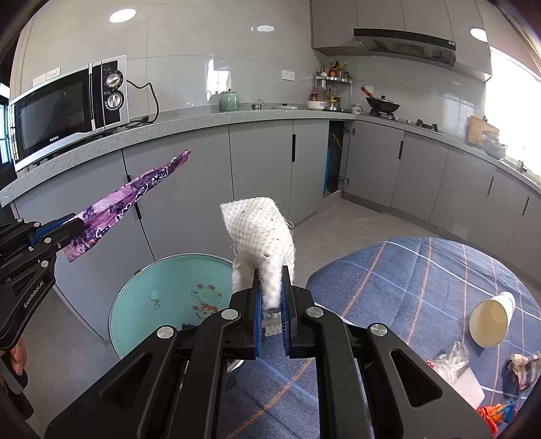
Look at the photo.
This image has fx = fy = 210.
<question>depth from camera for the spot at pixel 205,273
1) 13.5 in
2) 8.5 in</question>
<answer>1)</answer>
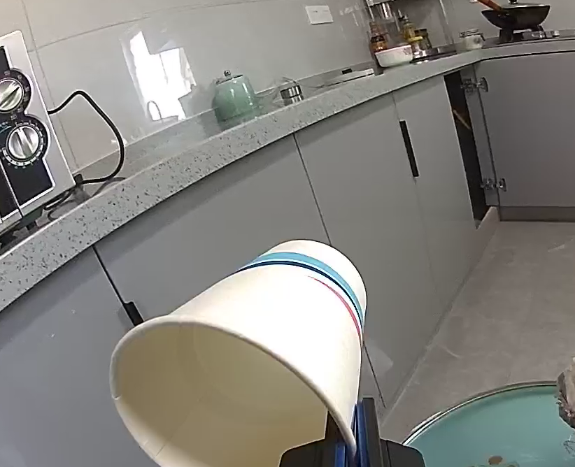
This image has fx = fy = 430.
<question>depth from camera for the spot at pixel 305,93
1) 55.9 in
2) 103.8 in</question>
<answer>1)</answer>
